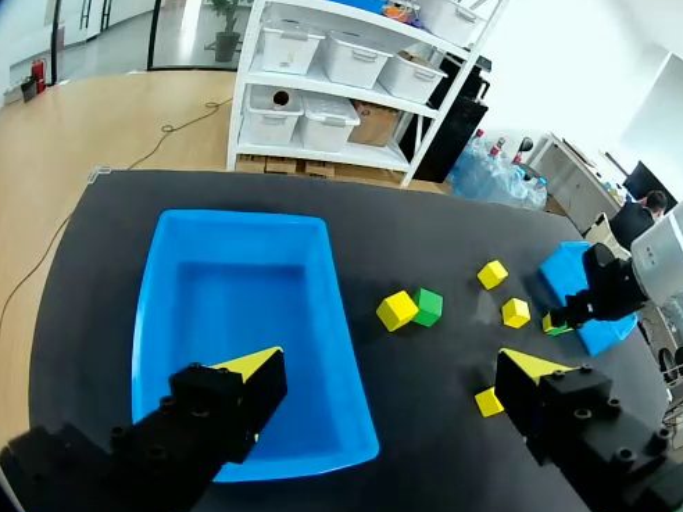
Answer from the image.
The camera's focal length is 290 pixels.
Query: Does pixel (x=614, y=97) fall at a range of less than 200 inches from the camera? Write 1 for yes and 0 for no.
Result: 1
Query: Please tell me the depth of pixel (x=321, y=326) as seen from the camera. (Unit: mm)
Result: About 271 millimeters.
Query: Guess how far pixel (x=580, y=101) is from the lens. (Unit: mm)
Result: About 1830 millimeters.
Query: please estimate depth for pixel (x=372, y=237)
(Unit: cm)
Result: About 40.4 centimeters.
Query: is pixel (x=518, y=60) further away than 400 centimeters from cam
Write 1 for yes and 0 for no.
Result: 0
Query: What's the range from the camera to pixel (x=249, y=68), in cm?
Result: About 110.1 centimeters.
